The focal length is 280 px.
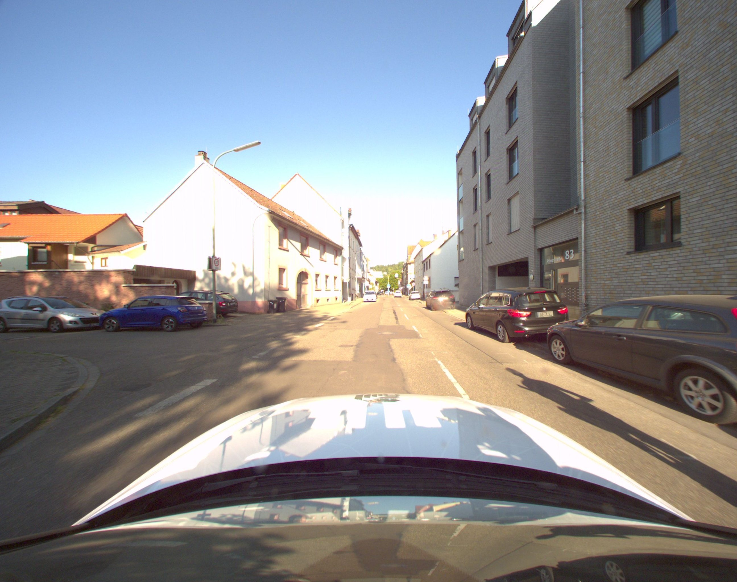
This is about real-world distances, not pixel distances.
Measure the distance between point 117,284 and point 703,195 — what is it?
71.8 feet

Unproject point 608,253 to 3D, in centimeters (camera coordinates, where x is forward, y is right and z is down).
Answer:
(862, 734, -112)

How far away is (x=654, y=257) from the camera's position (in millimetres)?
7157

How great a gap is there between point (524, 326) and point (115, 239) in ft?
92.1

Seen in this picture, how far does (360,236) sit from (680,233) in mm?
55080

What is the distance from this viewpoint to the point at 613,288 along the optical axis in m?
8.43

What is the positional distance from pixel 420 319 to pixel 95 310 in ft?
50.0

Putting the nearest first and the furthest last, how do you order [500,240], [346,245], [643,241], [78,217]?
[643,241] < [500,240] < [78,217] < [346,245]

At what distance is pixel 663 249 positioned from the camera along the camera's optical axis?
22.8 ft

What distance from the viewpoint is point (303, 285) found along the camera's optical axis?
24.4 meters

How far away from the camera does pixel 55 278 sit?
561 inches

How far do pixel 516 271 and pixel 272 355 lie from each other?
17.5 metres

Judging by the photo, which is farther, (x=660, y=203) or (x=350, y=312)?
(x=350, y=312)

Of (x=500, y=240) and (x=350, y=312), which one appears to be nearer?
(x=500, y=240)

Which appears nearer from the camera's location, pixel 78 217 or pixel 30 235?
pixel 30 235

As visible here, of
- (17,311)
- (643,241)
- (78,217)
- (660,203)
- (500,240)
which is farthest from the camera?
(78,217)

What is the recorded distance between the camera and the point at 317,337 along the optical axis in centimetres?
926

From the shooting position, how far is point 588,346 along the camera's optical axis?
5.15 m

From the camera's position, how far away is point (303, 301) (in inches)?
962

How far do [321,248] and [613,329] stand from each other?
25.7 meters

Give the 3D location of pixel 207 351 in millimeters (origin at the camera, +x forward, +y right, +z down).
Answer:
(7173, -4310, 1603)

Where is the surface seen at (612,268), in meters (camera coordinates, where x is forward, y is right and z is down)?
(8.46, 7.34, -0.64)

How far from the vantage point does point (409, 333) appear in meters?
9.88
